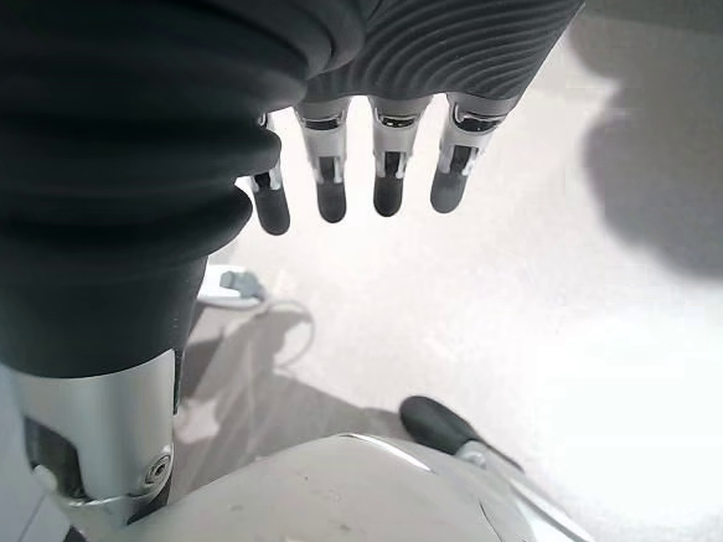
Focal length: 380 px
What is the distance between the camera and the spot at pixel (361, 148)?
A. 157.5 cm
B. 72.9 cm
B. 72.9 cm
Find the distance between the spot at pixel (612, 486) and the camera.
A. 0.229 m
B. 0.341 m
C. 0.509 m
C. 0.509 m
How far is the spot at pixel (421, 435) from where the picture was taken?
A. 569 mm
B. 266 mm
A. 569 mm
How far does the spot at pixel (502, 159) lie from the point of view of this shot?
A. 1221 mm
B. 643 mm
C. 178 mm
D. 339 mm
B. 643 mm
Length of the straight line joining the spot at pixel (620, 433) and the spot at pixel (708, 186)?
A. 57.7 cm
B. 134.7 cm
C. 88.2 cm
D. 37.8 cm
D. 37.8 cm
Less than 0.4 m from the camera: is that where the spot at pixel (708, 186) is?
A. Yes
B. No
B. No
